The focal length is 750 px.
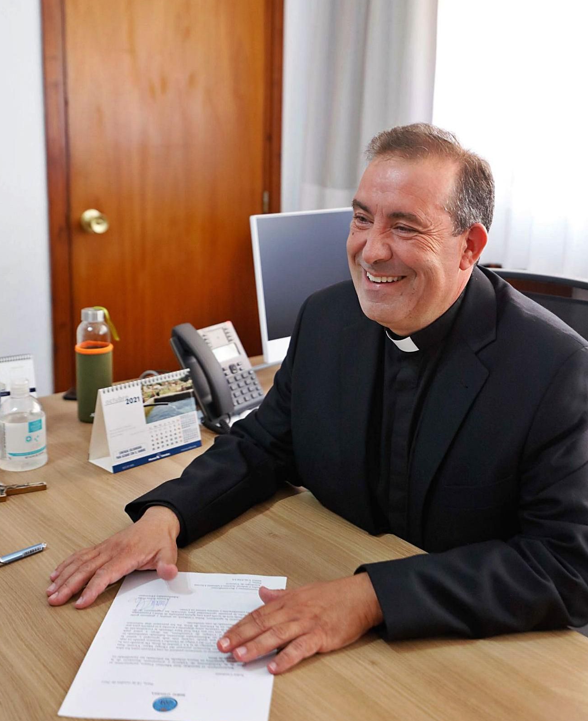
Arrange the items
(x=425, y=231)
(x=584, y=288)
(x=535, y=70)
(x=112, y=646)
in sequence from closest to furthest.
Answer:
(x=112, y=646) < (x=425, y=231) < (x=584, y=288) < (x=535, y=70)

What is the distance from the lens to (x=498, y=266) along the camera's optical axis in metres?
2.35

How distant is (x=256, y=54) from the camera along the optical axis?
2.92 meters

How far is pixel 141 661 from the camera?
930 millimetres

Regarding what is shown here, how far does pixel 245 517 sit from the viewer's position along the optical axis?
130 centimetres

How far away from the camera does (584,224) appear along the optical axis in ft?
6.96

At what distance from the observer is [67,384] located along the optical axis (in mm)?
2646

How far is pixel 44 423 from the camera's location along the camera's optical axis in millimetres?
1496

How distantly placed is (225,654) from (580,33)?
74.2 inches

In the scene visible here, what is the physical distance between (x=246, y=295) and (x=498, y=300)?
74.4 inches

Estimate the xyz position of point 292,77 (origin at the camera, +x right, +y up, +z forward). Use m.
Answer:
(-0.01, 1.12, 2.99)

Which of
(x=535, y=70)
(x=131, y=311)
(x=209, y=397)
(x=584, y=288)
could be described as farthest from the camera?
(x=131, y=311)

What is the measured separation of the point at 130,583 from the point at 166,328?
6.14ft

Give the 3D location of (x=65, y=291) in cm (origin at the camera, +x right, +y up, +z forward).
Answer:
(-78, 23, 258)

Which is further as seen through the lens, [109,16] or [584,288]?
[109,16]

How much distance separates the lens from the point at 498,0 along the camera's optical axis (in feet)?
7.35

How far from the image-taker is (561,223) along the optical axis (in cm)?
219

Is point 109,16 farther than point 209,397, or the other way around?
point 109,16

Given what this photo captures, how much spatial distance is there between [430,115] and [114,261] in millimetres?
1206

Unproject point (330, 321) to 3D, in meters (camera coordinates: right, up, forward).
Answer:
(0.07, 0.07, 1.45)

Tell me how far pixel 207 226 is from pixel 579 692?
7.63 ft

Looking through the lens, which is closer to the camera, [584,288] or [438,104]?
[584,288]

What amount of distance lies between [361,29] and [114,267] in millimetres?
1227
